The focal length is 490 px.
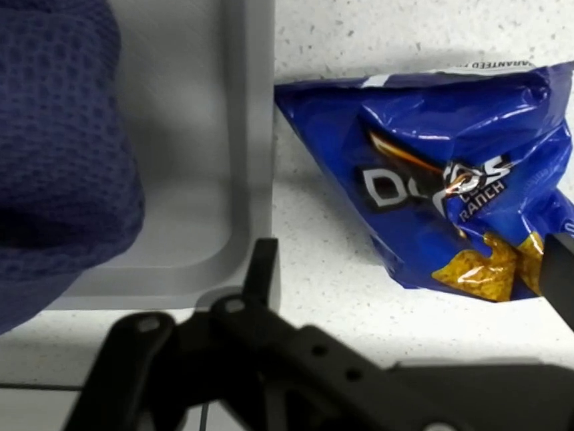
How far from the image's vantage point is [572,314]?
0.445 feet

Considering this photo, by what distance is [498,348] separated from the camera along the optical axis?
1.161 feet

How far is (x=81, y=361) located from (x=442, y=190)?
0.285 m

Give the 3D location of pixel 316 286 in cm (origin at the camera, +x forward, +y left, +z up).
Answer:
(30.3, -1.8, -4.4)

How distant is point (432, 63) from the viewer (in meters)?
0.206

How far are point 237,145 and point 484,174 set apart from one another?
10.7 cm

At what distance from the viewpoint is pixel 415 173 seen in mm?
179

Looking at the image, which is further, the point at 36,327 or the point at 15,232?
the point at 36,327

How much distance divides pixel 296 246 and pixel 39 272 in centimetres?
14.5

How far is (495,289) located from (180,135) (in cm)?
16.4

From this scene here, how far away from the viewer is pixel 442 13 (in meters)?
0.192

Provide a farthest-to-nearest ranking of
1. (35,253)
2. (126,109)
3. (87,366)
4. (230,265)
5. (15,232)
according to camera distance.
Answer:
(87,366) → (230,265) → (126,109) → (15,232) → (35,253)

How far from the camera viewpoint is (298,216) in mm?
264

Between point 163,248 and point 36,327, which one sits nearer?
point 163,248

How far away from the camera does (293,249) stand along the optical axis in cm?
28.1

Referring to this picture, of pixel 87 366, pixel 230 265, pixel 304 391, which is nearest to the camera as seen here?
pixel 304 391

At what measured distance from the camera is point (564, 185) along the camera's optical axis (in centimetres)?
25.2

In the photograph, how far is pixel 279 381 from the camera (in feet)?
0.306

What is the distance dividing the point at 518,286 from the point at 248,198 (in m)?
0.132

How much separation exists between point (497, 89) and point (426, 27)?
0.049 metres

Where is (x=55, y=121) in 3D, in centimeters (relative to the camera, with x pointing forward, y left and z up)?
(14.8, 6.8, 2.8)

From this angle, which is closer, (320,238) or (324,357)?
(324,357)

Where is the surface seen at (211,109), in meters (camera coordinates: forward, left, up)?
(0.217, 0.033, 0.047)
